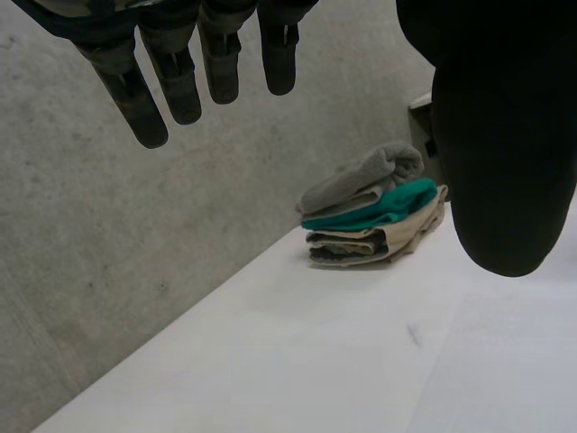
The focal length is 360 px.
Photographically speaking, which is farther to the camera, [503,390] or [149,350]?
[149,350]

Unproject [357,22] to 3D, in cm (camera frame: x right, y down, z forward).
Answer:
(27.3, -79.2, 141.0)

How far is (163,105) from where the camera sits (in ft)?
2.506

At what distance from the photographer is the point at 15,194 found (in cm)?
56.4

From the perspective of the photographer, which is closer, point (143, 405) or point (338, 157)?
point (143, 405)

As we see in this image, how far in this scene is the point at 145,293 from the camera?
2.292 ft

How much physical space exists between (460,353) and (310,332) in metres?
0.199

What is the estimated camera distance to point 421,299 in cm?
46.4

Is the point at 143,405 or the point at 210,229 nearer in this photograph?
the point at 143,405

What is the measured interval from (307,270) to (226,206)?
0.283 metres

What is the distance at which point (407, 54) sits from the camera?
5.712ft

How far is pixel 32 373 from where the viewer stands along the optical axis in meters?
0.557

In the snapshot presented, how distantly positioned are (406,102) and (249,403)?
159.0 centimetres

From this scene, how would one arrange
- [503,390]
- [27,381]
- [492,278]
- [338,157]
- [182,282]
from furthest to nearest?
[338,157], [182,282], [27,381], [492,278], [503,390]

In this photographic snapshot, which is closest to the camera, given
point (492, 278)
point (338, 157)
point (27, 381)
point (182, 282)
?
point (492, 278)

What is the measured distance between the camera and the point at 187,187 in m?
0.790

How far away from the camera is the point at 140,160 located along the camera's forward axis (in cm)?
71.8

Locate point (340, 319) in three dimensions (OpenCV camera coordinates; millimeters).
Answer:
(71, 140, 493)

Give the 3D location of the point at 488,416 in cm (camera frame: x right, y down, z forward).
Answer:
(16.2, 16.1, 28.6)

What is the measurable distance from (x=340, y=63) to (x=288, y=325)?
1.070 metres

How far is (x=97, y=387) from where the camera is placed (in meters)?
0.593

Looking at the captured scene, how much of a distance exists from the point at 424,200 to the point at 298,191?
0.485m

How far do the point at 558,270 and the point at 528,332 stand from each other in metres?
0.116
